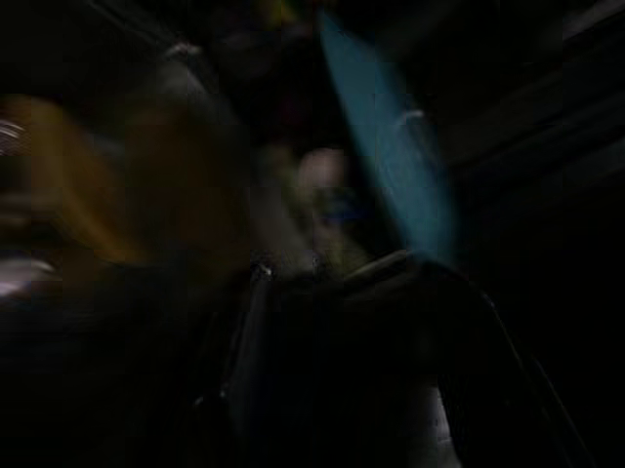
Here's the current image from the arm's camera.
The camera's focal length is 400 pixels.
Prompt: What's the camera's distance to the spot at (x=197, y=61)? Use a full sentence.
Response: From where the picture was taken, the spot at (x=197, y=61) is about 54.8 cm away.

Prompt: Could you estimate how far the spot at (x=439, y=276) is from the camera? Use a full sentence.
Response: Measured from the camera, the spot at (x=439, y=276) is 10.0 cm away.

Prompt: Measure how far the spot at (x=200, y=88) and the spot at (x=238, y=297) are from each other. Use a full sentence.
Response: The segment joining the spot at (x=200, y=88) and the spot at (x=238, y=297) has a length of 51.9 cm.

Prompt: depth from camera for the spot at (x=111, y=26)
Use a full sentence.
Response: The distance from the camera to the spot at (x=111, y=26) is 44.6 cm.

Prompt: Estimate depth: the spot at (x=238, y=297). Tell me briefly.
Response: The spot at (x=238, y=297) is at a depth of 8.9 cm.

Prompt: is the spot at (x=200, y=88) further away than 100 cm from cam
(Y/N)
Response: N

